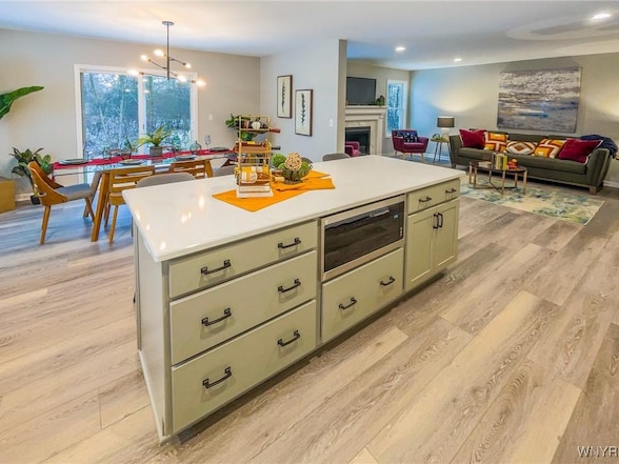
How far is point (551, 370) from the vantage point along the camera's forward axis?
2.15m

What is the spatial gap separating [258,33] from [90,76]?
9.16ft

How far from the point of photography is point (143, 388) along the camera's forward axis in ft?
6.37

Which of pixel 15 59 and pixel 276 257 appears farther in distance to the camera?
pixel 15 59

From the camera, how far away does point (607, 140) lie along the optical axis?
22.7ft

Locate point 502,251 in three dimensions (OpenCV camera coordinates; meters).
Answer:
(1.93, 0.20, 3.91)

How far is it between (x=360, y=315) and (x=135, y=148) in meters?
3.71

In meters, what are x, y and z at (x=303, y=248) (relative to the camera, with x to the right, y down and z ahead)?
(-0.03, 0.08, 1.88)

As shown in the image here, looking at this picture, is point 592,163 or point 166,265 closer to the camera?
point 166,265

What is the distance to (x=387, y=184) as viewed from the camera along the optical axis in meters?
2.56

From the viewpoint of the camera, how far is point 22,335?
7.70ft

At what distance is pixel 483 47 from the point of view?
6.72 metres

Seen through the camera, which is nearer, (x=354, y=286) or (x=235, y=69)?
(x=354, y=286)

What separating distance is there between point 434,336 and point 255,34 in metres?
4.87

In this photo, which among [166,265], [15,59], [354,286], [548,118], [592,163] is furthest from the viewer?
[548,118]

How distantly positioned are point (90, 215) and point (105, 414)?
373 centimetres

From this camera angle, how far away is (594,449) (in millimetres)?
1649

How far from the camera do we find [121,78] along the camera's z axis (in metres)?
6.34

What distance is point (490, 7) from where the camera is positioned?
4.13 metres

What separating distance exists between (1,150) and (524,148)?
8999 millimetres

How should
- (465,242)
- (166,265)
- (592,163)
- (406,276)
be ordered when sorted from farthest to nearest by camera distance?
(592,163)
(465,242)
(406,276)
(166,265)

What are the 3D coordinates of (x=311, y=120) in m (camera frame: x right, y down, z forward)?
(0.03, -1.95, 6.80)

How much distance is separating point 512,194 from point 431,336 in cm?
494
